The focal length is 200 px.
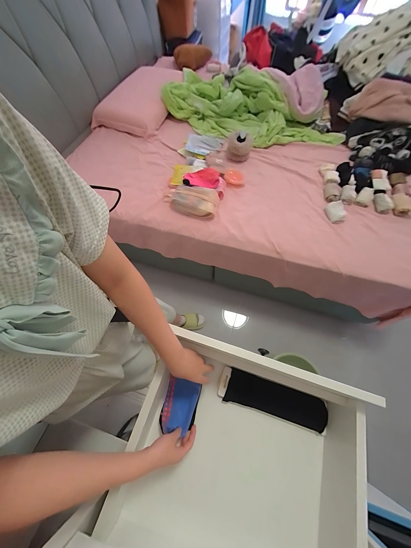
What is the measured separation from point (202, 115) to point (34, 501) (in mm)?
1795

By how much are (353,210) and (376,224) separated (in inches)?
4.68

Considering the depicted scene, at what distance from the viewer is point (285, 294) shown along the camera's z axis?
122.9 centimetres

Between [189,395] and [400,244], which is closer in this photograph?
[189,395]

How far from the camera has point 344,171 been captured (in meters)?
1.065

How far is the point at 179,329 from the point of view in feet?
1.482

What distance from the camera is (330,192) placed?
1001 mm

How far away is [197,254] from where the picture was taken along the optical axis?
107.3 centimetres

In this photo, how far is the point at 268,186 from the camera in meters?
1.064

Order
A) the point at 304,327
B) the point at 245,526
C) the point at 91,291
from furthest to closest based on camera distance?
the point at 304,327, the point at 245,526, the point at 91,291

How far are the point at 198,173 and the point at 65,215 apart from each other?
923mm

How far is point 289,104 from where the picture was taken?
121.1cm

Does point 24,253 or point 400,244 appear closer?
point 24,253

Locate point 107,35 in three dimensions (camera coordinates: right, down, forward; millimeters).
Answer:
(-680, -1650, 1364)

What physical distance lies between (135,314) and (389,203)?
123.3 centimetres

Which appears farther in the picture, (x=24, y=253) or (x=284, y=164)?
(x=284, y=164)

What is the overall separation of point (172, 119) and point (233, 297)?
1326 millimetres

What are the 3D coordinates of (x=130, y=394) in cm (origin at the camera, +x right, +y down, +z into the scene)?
(-42.3, 68.1, 111.2)

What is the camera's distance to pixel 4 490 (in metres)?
0.233

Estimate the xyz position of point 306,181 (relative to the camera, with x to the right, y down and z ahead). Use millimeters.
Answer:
(562, -514, 1095)

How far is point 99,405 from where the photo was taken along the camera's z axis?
102.1 centimetres

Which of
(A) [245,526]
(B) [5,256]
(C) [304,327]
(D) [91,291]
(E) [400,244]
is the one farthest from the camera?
(C) [304,327]

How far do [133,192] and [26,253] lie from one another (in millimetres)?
1002
